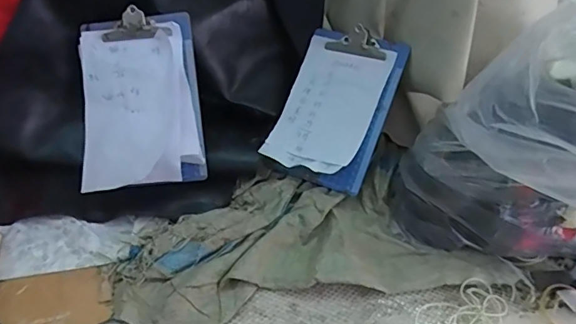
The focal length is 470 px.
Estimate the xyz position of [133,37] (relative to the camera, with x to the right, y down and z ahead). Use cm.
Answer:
(-20.3, -16.3, 61.5)

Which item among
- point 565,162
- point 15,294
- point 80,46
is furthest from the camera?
point 80,46

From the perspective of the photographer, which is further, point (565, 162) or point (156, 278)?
point (156, 278)

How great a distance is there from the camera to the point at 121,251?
0.567m

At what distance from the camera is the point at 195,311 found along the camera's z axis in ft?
1.742

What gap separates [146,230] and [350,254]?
25.3 centimetres

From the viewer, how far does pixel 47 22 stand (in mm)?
601

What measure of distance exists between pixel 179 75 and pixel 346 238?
0.298 m

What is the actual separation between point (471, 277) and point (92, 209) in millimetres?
480

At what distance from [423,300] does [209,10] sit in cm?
46.9

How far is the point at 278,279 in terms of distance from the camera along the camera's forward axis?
56.5 cm

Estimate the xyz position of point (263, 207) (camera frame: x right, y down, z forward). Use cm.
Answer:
(-3.3, 6.1, 62.4)

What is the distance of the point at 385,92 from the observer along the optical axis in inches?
25.31

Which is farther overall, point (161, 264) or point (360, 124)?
point (360, 124)

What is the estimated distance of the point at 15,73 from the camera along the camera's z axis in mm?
605

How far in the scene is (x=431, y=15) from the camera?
0.606 m

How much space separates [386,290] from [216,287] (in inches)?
7.84

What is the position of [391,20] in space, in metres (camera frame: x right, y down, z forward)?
(0.145, -0.198, 0.666)

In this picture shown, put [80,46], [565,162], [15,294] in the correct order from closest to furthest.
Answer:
[565,162] → [15,294] → [80,46]

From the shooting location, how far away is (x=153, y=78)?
0.611 meters

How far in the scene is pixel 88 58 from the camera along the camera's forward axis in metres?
0.615

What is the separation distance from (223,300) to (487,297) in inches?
12.16
